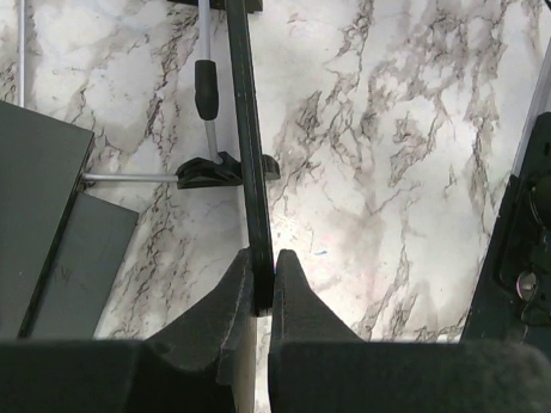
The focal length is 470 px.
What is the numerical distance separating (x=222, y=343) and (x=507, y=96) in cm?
48.0

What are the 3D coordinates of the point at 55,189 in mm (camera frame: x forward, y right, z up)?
(256, -119, 9)

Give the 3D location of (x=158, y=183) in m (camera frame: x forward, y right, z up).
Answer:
(0.328, -0.081, 0.016)

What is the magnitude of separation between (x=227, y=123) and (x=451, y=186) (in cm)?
21.1

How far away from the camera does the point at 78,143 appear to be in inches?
10.42

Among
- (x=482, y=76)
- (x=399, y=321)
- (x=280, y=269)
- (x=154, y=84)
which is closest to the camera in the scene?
(x=280, y=269)

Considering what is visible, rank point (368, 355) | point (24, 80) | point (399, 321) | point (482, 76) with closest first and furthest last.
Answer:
point (368, 355) < point (24, 80) < point (399, 321) < point (482, 76)

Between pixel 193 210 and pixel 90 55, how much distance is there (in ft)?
0.425

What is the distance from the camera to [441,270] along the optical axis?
0.398 m

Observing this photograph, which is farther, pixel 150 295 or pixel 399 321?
pixel 399 321

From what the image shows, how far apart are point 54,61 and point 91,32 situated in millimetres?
34

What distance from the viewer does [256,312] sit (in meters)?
0.120

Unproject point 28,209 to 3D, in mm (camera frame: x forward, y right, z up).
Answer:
(249, -130, -2)

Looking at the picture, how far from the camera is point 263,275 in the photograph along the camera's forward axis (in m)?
0.125

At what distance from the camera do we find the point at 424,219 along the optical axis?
0.402m

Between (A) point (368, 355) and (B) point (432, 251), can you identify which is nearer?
(A) point (368, 355)

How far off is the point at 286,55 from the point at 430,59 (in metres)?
0.151

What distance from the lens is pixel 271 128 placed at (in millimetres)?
367

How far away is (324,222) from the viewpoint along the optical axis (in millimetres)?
367

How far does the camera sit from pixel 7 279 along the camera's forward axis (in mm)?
240

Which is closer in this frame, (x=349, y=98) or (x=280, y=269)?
(x=280, y=269)

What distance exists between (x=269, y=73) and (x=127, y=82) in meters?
0.110

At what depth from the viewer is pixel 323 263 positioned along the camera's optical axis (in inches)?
14.17
